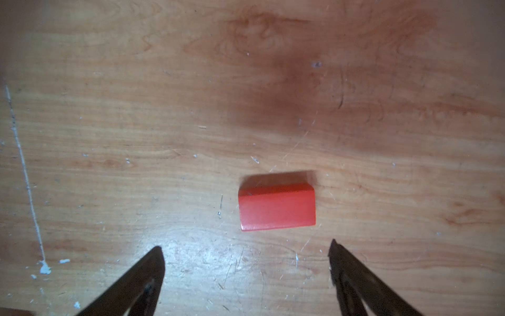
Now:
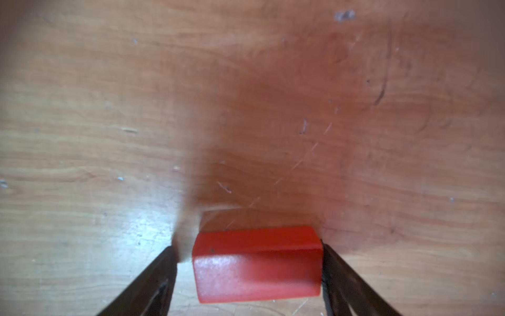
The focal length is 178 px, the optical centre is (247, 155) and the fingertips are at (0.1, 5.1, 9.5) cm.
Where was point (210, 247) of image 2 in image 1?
[247, 193]
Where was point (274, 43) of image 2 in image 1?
[281, 79]
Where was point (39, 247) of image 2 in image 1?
[140, 202]
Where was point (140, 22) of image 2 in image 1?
[213, 71]
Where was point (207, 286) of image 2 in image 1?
[247, 217]
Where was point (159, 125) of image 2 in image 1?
[219, 124]
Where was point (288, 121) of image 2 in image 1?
[290, 119]
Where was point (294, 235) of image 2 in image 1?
[297, 186]
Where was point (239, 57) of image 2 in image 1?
[263, 86]
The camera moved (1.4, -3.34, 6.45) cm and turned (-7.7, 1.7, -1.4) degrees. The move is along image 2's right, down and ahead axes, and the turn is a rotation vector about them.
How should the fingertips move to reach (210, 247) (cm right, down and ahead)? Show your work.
Match in image 1: (247, 193)
Lens distortion: small
With the camera's turn undone = (247, 193) rotated by (7.7, -1.7, 1.4) degrees = (241, 168)
Shift in y = 168 − 247 = -79 px
Pixels from centre = 168 − 155 = 13 px
Depth = (focal length × move down − pixels from centre × move ahead) / shift = (178 × (-3.34) − 13 × 6.45) / (-79) = (-594.52 − 83.85) / (-79) = -678.37 / (-79) = 8.6 cm
Right of the camera ≈ -1.8 cm
Down from the camera ≈ 4.2 cm
From the fingertips = (right, down, depth) − fingertips = (-1.8, 4.2, 8.6) − (0.1, 5.1, 9.5) = (-1.9, -0.9, -0.9) cm
Between the fingers? maybe
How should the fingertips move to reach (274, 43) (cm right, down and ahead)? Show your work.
Match in image 1: (281, 79)
Lens distortion: small
With the camera's turn undone = (281, 79) rotated by (7.7, -1.7, 1.4) degrees = (280, 50)
Shift in y = 50 − 43 = 7 px, too small to triangulate
Depth ≈ 7.9 cm
Right of the camera ≈ 1.2 cm
Down from the camera ≈ -4.6 cm
From the fingertips = (right, down, depth) − fingertips = (1.2, -4.6, 7.9) − (0.1, 5.1, 9.5) = (1.1, -9.7, -1.6) cm
Between the fingers? no
